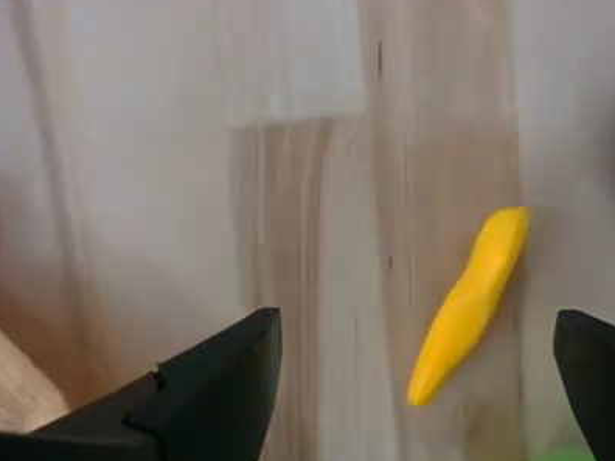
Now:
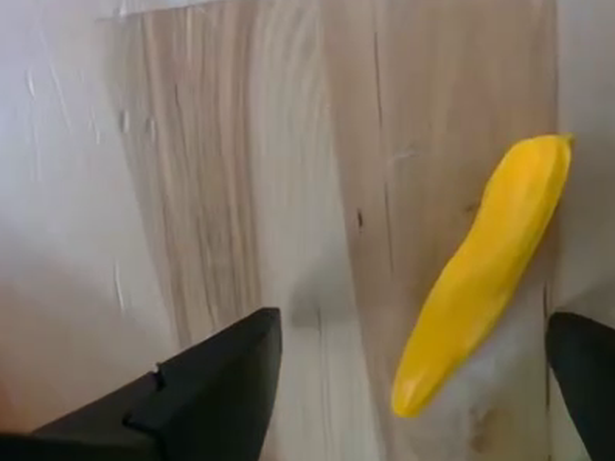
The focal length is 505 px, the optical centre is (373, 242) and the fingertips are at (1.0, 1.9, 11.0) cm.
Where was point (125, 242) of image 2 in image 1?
[223, 272]
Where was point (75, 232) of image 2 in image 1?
[189, 263]
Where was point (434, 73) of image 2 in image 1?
[441, 170]
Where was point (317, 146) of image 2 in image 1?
[364, 213]
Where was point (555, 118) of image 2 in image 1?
[519, 200]
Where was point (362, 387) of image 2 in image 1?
[385, 388]
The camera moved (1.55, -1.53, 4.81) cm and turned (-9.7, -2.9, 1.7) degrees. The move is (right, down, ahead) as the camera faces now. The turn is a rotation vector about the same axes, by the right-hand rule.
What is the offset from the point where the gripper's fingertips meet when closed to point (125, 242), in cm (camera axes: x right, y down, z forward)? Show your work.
Same point in image 1: (223, 272)
Lens distortion: small
Without the rotation = (223, 272) rotated by (9.7, 2.9, -1.7) degrees = (250, 190)
Disparity in x = 250 - 125 = 125 px
Pixels from centre = 250 - 373 = -123 px
Depth = (focal length * move right - pixels from centre * move ahead) / disparity = (505 * 1.55 - (-123) * 4.81) / 125 = (782.75 - (-591.63)) / 125 = 1374.38 / 125 = 11.0 cm
Right of the camera = (x - centre x) * depth / focal length = (125 - 373) * 11.0 / 505 = -5.4 cm
Down from the camera = (y - centre y) * depth / focal length = (242 - 242) * 11.0 / 505 = 0.0 cm
Offset = (right, down, depth) - fingertips = (-5.4, 0.0, 11.0) - (1.0, 1.9, 11.0) = (-6.4, -1.9, 0.0) cm
Is that point where the fingertips would close? no
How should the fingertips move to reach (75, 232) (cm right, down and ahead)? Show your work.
Same point in image 1: (189, 263)
Lens distortion: small
Without the rotation = (189, 263) rotated by (9.7, 2.9, -1.7) degrees = (216, 183)
Disparity in x = 216 - 75 = 141 px
Pixels from centre = 216 - 373 = -157 px
Depth = (focal length * move right - pixels from centre * move ahead) / disparity = (505 * 1.55 - (-157) * 4.81) / 141 = (782.75 - (-755.17)) / 141 = 1537.92 / 141 = 10.9 cm
Right of the camera = (x - centre x) * depth / focal length = (75 - 373) * 10.9 / 505 = -6.4 cm
Down from the camera = (y - centre y) * depth / focal length = (232 - 242) * 10.9 / 505 = -0.2 cm
Offset = (right, down, depth) - fingertips = (-6.4, -0.2, 10.9) - (1.0, 1.9, 11.0) = (-7.4, -2.1, -0.1) cm
Is that point where the fingertips would close? no
